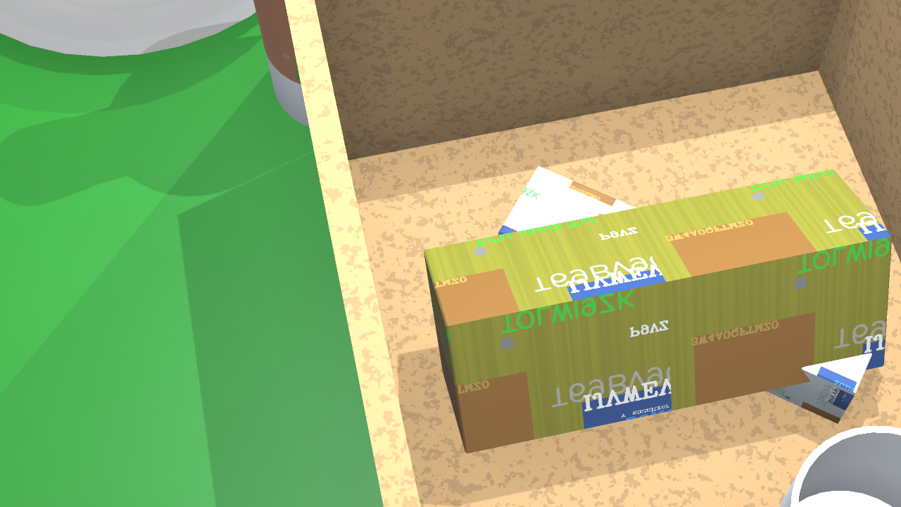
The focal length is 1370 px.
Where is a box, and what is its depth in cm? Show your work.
Location: (657, 307)
Endpoints: (647, 205), (687, 406)
Span in the image = √((687 - 647)² + (406 - 205)²) = 205 px
Physical span ≈ 9.7 cm
Depth = focal length · physical span / span in the image = 1370 · 9.7 / 205 = 64.8 cm
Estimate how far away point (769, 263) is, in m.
0.606
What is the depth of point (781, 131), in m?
0.754
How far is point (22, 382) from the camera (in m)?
0.694
